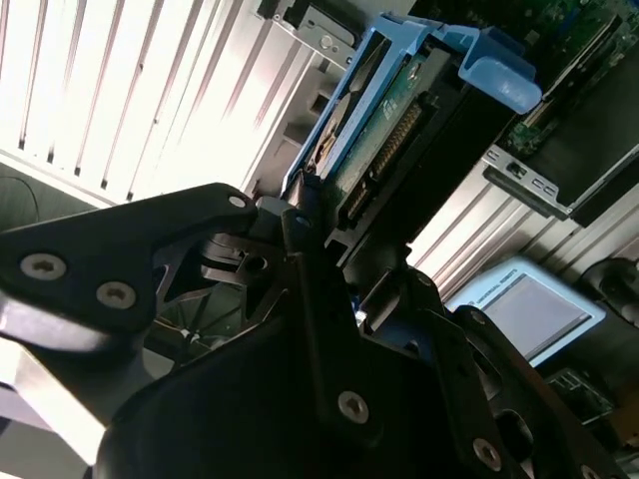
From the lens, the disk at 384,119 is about 0.131m away.
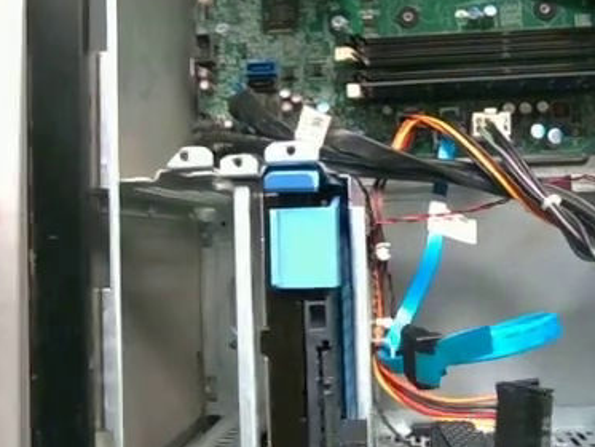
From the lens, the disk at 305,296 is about 0.215m away.
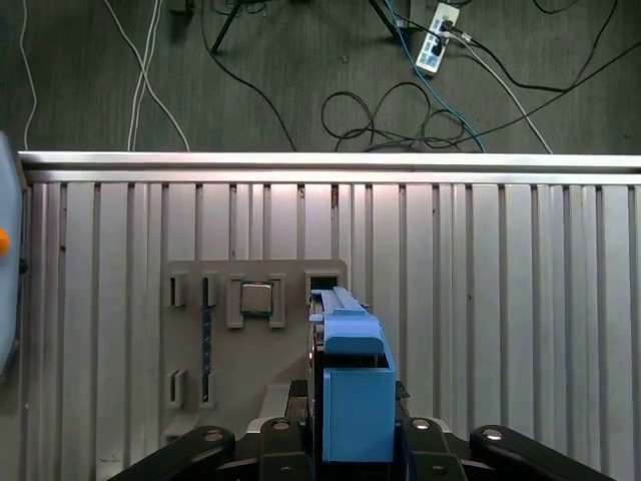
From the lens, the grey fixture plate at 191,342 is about 0.455m away.
